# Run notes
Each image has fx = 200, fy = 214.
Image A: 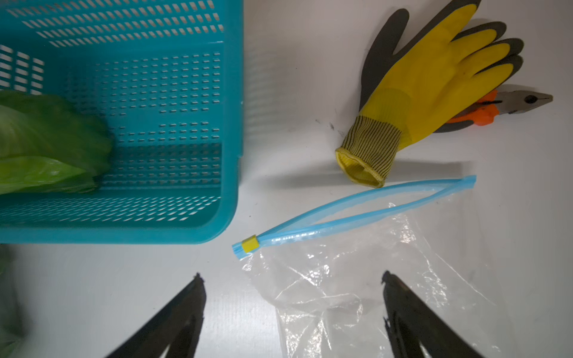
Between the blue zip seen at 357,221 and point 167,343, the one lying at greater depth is the blue zip seen at 357,221.
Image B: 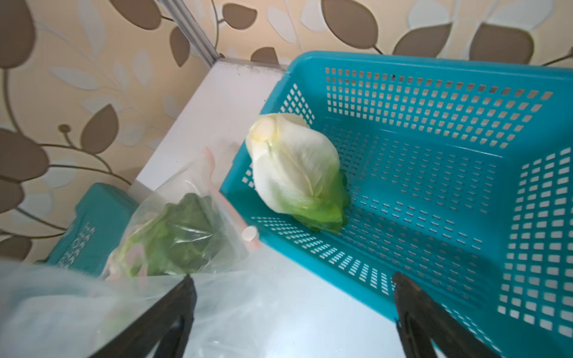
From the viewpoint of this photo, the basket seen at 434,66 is 9.2 inches away.
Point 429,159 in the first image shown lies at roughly 9.6 inches from the camera.
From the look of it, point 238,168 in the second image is 11.5 inches from the camera.
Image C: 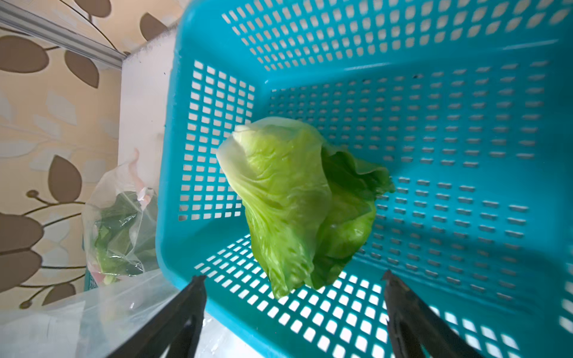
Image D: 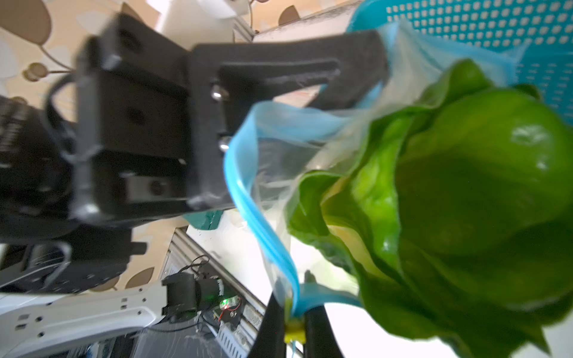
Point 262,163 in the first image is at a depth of 10.3 inches.
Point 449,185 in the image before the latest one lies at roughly 6.8 inches from the camera.
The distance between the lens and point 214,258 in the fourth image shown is 22.3 inches.
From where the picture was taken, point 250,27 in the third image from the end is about 17.6 inches away.
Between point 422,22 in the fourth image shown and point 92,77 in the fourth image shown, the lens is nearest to point 92,77 in the fourth image shown.
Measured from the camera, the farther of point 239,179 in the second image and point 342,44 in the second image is point 342,44 in the second image.
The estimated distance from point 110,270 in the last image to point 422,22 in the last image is 19.7 inches.
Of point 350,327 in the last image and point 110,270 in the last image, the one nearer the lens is point 110,270 in the last image.
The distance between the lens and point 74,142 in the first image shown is 9.2 inches.
